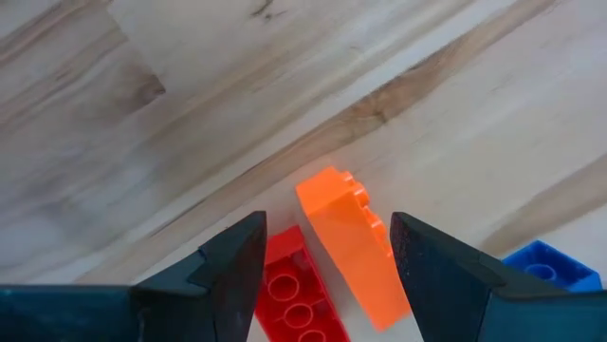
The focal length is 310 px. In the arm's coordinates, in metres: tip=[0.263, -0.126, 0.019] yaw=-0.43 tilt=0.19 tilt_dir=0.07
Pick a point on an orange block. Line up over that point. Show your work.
Orange block: pixel (353, 246)
Spot straight below the gripper: (330, 222)
Offset right in the image ≈ 0.009 m
Offset up in the image ≈ -0.010 m
Image right, in the arm's axes = (cos(yaw), sin(yaw)) = (cos(-0.43), sin(-0.43)) = (0.909, -0.417)
Image up, in the arm's axes = (-sin(yaw), cos(yaw)) = (0.417, 0.909)
Move = offset right * image right + offset up * image up = 0.009 * (0.909, -0.417) + (-0.010) * (0.417, 0.909) = (0.004, -0.013) m
Target = tip + move = (0.263, -0.126) + (0.004, -0.013) = (0.267, -0.139) m
Length of the move = sqrt(0.004^2 + (-0.013)^2) = 0.014 m
Lined up before moving (within 0.02 m)? 0.014 < 0.02, so yes
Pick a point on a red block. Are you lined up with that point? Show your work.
Red block: pixel (296, 299)
Spot straight below the gripper: (330, 222)
Offset right in the image ≈ -0.012 m
Offset up in the image ≈ -0.039 m
Image right, in the arm's axes = (cos(yaw), sin(yaw)) = (cos(-0.43), sin(-0.43)) = (0.909, -0.417)
Image up, in the arm's axes = (-sin(yaw), cos(yaw)) = (0.417, 0.909)
Move = offset right * image right + offset up * image up = -0.012 * (0.909, -0.417) + (-0.039) * (0.417, 0.909) = (-0.027, -0.030) m
Target = tip + move = (0.263, -0.126) + (-0.027, -0.030) = (0.236, -0.156) m
Length of the move = sqrt((-0.027)^2 + (-0.030)^2) = 0.040 m
Lined up (within 0.02 m)? 0.040 >= 0.02, so no
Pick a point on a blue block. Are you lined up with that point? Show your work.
Blue block: pixel (540, 266)
Spot straight below the gripper: (330, 222)
Offset right in the image ≈ 0.115 m
Offset up in the image ≈ -0.041 m
Image right, in the arm's axes = (cos(yaw), sin(yaw)) = (cos(-0.43), sin(-0.43)) = (0.909, -0.417)
Image up, in the arm's axes = (-sin(yaw), cos(yaw)) = (0.417, 0.909)
Move = offset right * image right + offset up * image up = 0.115 * (0.909, -0.417) + (-0.041) * (0.417, 0.909) = (0.087, -0.085) m
Target = tip + move = (0.263, -0.126) + (0.087, -0.085) = (0.350, -0.211) m
Length of the move = sqrt(0.087^2 + (-0.085)^2) = 0.122 m
Lined up (within 0.02 m)? 0.122 >= 0.02, so no
